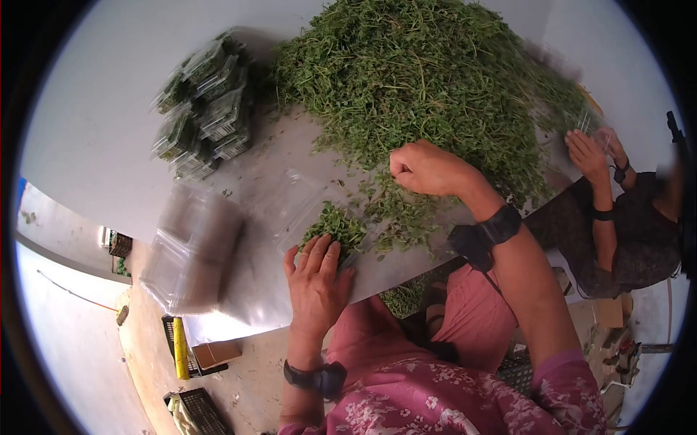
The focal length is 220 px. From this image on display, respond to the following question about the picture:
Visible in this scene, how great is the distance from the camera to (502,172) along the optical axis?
1.185 ft

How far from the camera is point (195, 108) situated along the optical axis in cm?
43.0

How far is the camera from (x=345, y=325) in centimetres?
49.3

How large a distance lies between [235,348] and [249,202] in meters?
1.235

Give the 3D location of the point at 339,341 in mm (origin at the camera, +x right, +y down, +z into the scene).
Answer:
(-41, 282, 480)

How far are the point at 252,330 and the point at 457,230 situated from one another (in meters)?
0.395

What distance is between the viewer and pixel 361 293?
1.166 feet

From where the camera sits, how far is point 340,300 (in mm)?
307

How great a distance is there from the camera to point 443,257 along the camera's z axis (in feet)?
1.144

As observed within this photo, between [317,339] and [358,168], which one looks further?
[358,168]

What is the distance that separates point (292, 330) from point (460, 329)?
28.5 centimetres

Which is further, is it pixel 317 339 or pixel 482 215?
pixel 317 339

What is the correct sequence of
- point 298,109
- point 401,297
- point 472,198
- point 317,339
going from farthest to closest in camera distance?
point 401,297 → point 298,109 → point 317,339 → point 472,198

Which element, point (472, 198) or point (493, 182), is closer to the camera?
point (472, 198)

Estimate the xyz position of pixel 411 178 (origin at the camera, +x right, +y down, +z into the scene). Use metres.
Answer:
(0.073, -0.060, 0.287)

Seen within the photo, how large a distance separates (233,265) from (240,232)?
71 mm

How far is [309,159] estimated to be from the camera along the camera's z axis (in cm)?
45.1

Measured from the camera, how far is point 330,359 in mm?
461

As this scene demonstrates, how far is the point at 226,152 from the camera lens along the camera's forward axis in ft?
1.542

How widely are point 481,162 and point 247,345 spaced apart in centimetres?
150.6

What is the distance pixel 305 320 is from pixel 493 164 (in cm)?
39.5

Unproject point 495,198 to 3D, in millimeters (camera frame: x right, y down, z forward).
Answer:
(163, -30, 226)

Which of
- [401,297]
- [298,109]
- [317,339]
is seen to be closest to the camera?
[317,339]
